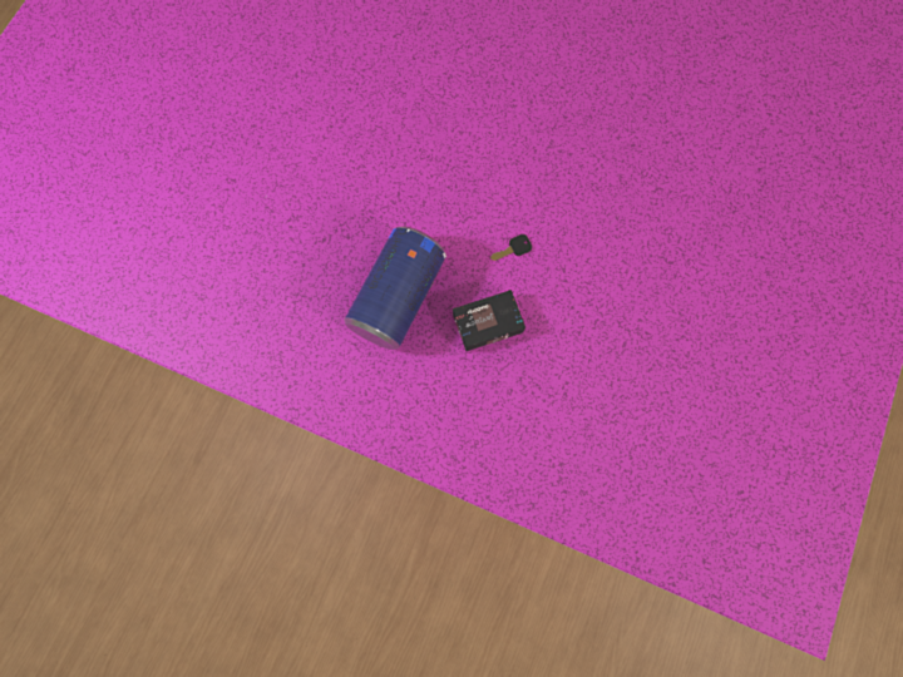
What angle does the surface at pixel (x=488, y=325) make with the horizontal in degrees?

0°

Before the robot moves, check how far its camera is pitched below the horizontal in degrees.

76°

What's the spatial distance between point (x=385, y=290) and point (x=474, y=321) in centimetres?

10.4 cm

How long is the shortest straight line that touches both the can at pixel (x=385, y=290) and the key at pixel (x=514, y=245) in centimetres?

5.7 cm

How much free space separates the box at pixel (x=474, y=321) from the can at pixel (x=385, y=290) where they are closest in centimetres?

3.2 cm

